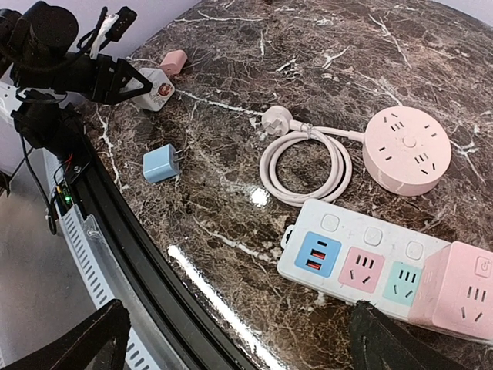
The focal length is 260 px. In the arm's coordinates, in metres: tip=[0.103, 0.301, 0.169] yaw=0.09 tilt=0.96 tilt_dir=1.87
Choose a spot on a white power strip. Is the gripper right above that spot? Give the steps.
White power strip: pixel (386, 253)
Spot straight below the gripper: (290, 315)
Offset right in the picture: about 0.091 m
Offset up in the picture: about 0.043 m
Picture right, in the arm's axes = (cos(yaw), sin(yaw)) = (cos(0.09), sin(0.09)) = (0.996, 0.090)
Picture up, in the arm's axes = (-sin(yaw), cos(yaw)) = (-0.090, 0.996)
Move = offset right * picture right + offset up * picture up = 0.091 * (0.996, 0.090) + 0.043 * (-0.090, 0.996) = (0.087, 0.051) m
Goal = tip + move = (0.103, 0.301) + (0.087, 0.051) = (0.190, 0.352) m
Distance to move = sqrt(0.087^2 + 0.051^2) = 0.101 m
Lined up (within 0.02 m)? 0.101 >= 0.02, so no
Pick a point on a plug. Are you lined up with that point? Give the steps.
Plug: pixel (162, 163)
Spot straight below the gripper: (290, 315)
Offset right in the picture: about -0.146 m
Offset up in the picture: about 0.181 m
Picture right, in the arm's axes = (cos(yaw), sin(yaw)) = (cos(0.09), sin(0.09)) = (0.996, 0.090)
Picture up, in the arm's axes = (-sin(yaw), cos(yaw)) = (-0.090, 0.996)
Move = offset right * picture right + offset up * picture up = -0.146 * (0.996, 0.090) + 0.181 * (-0.090, 0.996) = (-0.162, 0.167) m
Goal = tip + move = (0.103, 0.301) + (-0.162, 0.167) = (-0.059, 0.468) m
Distance to move = sqrt((-0.162)^2 + 0.167^2) = 0.233 m
Lined up (within 0.02 m)? 0.233 >= 0.02, so no
